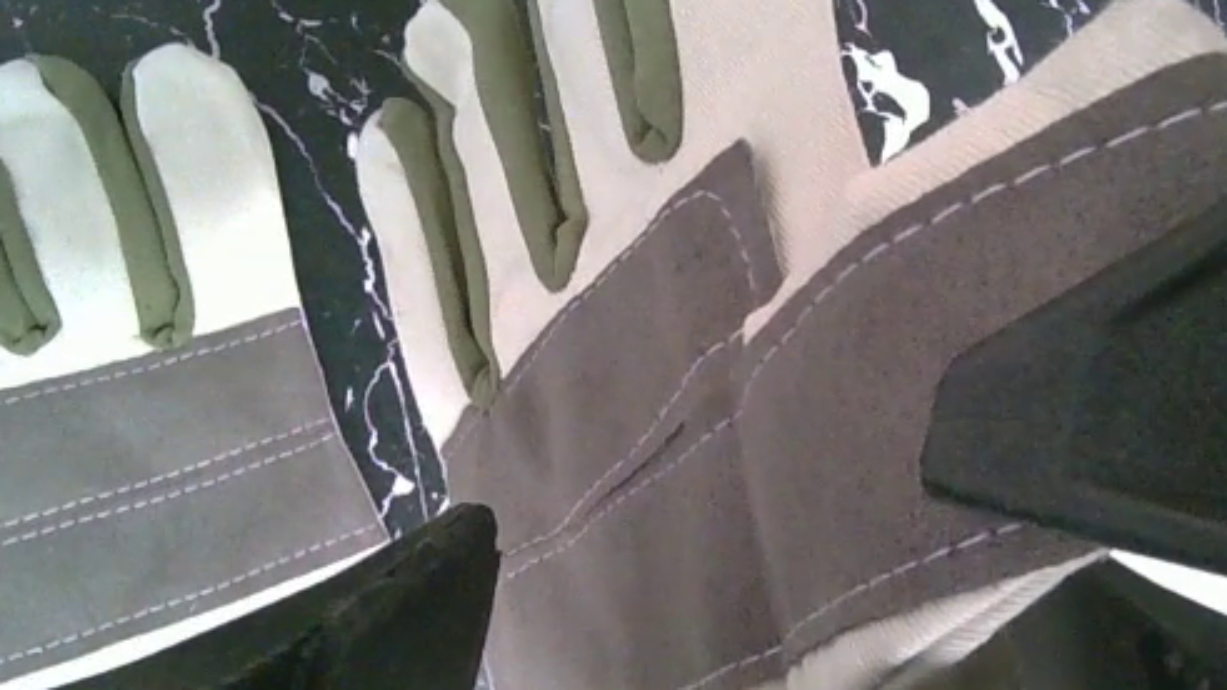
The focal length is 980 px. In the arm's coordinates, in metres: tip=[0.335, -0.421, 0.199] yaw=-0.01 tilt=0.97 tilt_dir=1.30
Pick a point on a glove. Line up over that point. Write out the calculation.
Glove: at (153, 436)
Going straight down, the gripper lands at: (743, 529)
Offset right in the image ≈ -0.115 m
Offset up in the image ≈ 0.017 m
Image right, in the arm's axes = (cos(yaw), sin(yaw)) = (cos(-0.01), sin(-0.01)) = (1.000, -0.010)
Image up, in the arm's axes = (-sin(yaw), cos(yaw)) = (0.010, 1.000)
Move = offset right × image right + offset up × image up = -0.115 × (1.000, -0.010) + 0.017 × (0.010, 1.000) = (-0.115, 0.018) m
New position = tip + move = (0.335, -0.421) + (-0.115, 0.018) = (0.220, -0.403) m
Distance to move = √((-0.115)² + 0.018²) = 0.116 m
Lined up before the move (within 0.02 m)? 0.116 ≥ 0.02, so no
